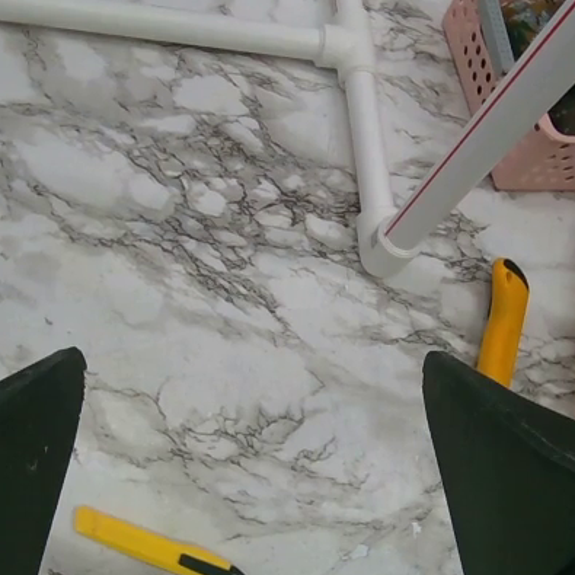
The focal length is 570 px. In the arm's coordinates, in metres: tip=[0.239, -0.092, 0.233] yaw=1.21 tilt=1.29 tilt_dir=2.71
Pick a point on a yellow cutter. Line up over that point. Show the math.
Yellow cutter: pixel (157, 549)
Going straight down, the gripper lands at: (182, 464)
Offset right in the image ≈ -0.011 m
Offset up in the image ≈ -0.048 m
Image right, in the arm's axes = (cos(yaw), sin(yaw)) = (cos(1.21), sin(1.21)) = (0.353, 0.936)
Image up, in the arm's axes = (-sin(yaw), cos(yaw)) = (-0.936, 0.353)
Move = offset right × image right + offset up × image up = -0.011 × (0.353, 0.936) + (-0.048) × (-0.936, 0.353) = (0.041, -0.027) m
Target = tip + move = (0.239, -0.092) + (0.041, -0.027) = (0.280, -0.119) m
Length of the move = √(0.041² + (-0.027)²) = 0.049 m
Lined up to begin with (within 0.02 m)? 0.049 ≥ 0.02, so no
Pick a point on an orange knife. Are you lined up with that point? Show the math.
Orange knife: pixel (504, 322)
Going straight down, the gripper lands at: (182, 464)
Offset right in the image ≈ 0.224 m
Offset up in the image ≈ 0.101 m
Image right, in the arm's axes = (cos(yaw), sin(yaw)) = (cos(1.21), sin(1.21)) = (0.353, 0.936)
Image up, in the arm's axes = (-sin(yaw), cos(yaw)) = (-0.936, 0.353)
Move = offset right × image right + offset up × image up = 0.224 × (0.353, 0.936) + 0.101 × (-0.936, 0.353) = (-0.015, 0.245) m
Target = tip + move = (0.239, -0.092) + (-0.015, 0.245) = (0.224, 0.153) m
Length of the move = √((-0.015)² + 0.245²) = 0.245 m
Lined up (within 0.02 m)? 0.245 ≥ 0.02, so no
